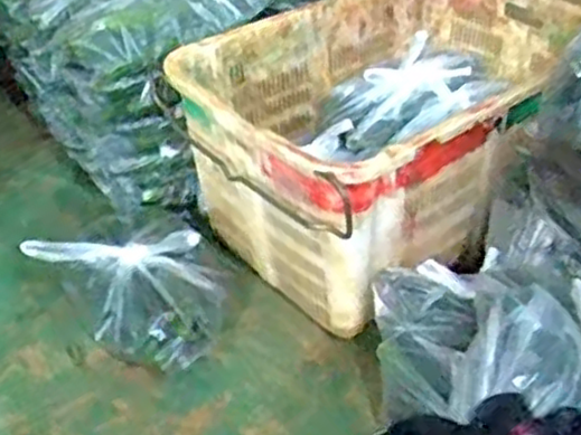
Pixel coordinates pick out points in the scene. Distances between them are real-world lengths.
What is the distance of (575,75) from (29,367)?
936 millimetres

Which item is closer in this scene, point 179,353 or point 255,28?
point 179,353

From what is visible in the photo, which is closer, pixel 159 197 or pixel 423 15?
pixel 159 197

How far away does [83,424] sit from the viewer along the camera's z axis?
3.864 ft

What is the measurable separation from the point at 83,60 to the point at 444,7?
73.2 centimetres

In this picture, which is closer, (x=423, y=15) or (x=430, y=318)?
(x=430, y=318)

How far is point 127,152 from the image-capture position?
1.439m

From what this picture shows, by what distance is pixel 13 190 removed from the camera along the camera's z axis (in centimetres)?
167.0

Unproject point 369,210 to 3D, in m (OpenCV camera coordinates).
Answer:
(0.112, -0.010, 1.119)

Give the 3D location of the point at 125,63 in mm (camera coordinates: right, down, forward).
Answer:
(-270, -254, 1317)

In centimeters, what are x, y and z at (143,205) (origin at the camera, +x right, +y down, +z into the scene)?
(-27.0, -2.3, 148.6)

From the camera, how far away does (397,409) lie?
3.637 feet

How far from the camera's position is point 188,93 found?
3.963ft

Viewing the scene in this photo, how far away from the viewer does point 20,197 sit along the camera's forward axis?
1.672 m

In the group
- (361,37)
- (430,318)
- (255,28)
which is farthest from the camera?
(361,37)

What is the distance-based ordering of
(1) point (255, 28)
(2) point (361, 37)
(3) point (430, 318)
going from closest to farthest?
(3) point (430, 318), (1) point (255, 28), (2) point (361, 37)

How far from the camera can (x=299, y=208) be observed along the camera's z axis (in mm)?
1131

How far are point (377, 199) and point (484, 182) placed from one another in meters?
0.239

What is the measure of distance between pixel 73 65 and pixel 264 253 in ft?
1.526

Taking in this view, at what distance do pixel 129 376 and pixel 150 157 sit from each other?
402 mm

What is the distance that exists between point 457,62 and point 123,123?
62.8 cm

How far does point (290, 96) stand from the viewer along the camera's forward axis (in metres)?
1.480

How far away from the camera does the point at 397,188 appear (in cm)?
111.9
